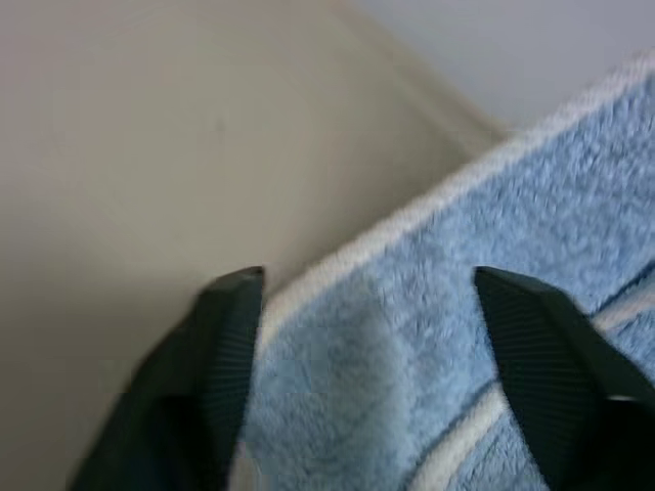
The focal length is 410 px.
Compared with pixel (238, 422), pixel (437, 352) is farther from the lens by 4 centimeters.
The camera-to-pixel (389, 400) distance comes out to 11 centimeters.
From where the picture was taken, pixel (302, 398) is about 11 centimeters away.
